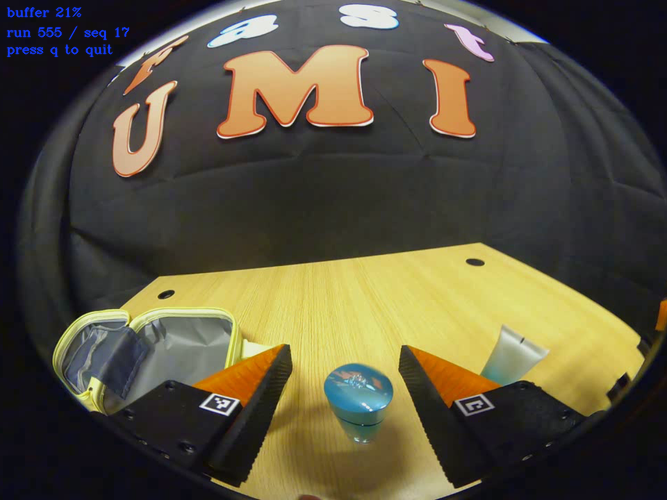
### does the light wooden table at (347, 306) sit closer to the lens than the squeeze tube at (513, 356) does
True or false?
False.

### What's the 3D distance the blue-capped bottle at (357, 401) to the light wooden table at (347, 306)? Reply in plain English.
The Euclidean distance from the blue-capped bottle at (357, 401) to the light wooden table at (347, 306) measures 309 mm.

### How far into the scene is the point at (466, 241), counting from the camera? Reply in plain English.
Looking through the camera, the point at (466, 241) is about 641 mm away.

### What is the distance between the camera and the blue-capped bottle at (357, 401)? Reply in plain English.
The blue-capped bottle at (357, 401) is at a depth of 101 mm.

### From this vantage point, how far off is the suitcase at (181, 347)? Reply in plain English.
The photo places the suitcase at (181, 347) at a depth of 275 mm.

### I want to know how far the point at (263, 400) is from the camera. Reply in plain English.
The point at (263, 400) has a depth from the camera of 80 mm.

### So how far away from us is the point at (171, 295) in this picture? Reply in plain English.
In camera coordinates, the point at (171, 295) has a depth of 471 mm.

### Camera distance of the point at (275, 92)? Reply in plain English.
The camera depth at the point at (275, 92) is 387 mm.

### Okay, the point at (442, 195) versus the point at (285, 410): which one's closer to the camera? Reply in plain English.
Of the point at (442, 195) and the point at (285, 410), nearest the camera position is the point at (285, 410).

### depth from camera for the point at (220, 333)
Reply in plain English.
The range from the camera to the point at (220, 333) is 302 mm.

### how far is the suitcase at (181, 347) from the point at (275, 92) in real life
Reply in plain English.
Going straight from the point at (275, 92) to the suitcase at (181, 347) covers 626 mm.

